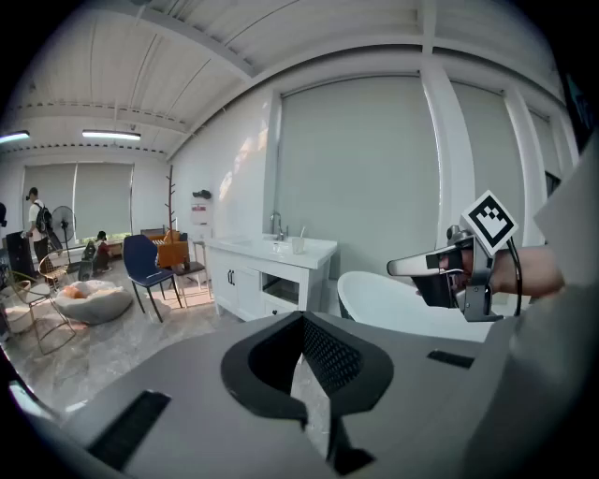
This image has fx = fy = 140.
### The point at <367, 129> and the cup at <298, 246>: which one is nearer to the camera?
the cup at <298, 246>

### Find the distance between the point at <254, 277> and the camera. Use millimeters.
approximately 931mm

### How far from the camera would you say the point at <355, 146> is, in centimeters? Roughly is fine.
approximately 112cm

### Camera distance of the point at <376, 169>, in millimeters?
approximately 1070mm

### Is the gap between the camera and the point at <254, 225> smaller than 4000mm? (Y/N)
Y

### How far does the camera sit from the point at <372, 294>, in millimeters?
approximately 844mm

